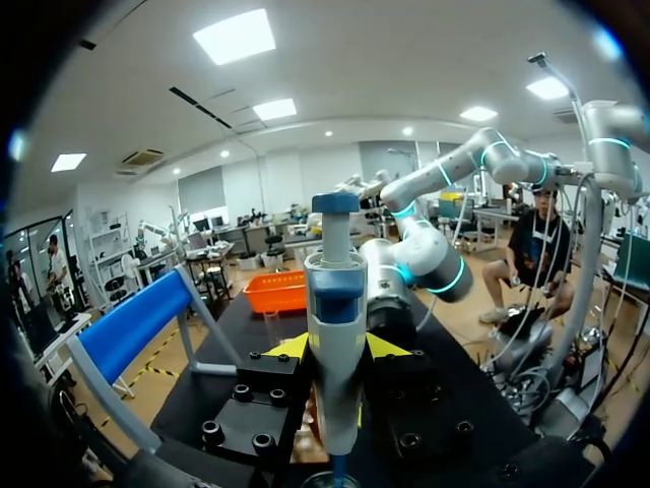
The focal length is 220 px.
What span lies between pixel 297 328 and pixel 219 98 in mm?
2814

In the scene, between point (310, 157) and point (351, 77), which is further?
point (310, 157)

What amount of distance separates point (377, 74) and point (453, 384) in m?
2.998

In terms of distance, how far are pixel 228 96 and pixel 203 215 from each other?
4076 millimetres

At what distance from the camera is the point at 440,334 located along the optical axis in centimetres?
47.4

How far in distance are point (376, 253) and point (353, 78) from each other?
9.007 feet

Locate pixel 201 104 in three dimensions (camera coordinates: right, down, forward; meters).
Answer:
(-1.679, -1.883, 1.810)

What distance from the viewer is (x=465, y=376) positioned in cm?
32.3

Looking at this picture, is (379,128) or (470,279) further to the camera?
(379,128)

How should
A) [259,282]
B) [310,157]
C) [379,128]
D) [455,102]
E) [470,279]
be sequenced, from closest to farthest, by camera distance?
[470,279] → [259,282] → [455,102] → [379,128] → [310,157]

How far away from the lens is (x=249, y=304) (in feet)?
2.521

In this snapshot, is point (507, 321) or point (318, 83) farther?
point (318, 83)

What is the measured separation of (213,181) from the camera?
194.13 inches

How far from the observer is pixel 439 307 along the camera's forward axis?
1.910m

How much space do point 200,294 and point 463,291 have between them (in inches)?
108.40

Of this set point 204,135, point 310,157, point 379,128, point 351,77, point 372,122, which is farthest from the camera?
point 310,157

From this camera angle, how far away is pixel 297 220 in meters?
4.177

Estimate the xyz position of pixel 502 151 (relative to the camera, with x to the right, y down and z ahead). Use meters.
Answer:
(0.487, -0.301, 0.437)

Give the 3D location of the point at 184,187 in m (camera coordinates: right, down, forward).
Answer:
(-4.320, -1.914, 4.836)

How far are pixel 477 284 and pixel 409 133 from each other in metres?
3.982

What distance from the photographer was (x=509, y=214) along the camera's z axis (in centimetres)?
243.1

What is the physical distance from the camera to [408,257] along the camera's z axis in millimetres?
377

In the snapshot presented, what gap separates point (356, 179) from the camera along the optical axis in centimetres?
284.6
